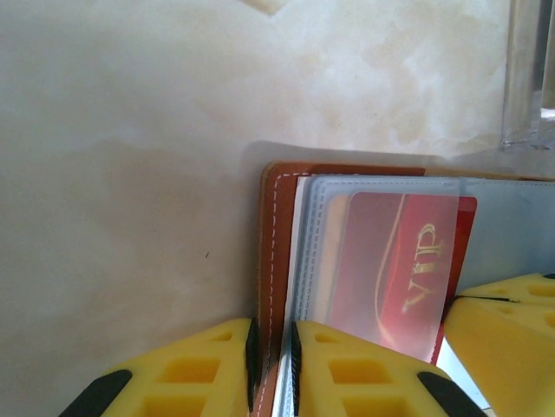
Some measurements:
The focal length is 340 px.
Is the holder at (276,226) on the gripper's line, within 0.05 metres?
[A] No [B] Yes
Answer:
B
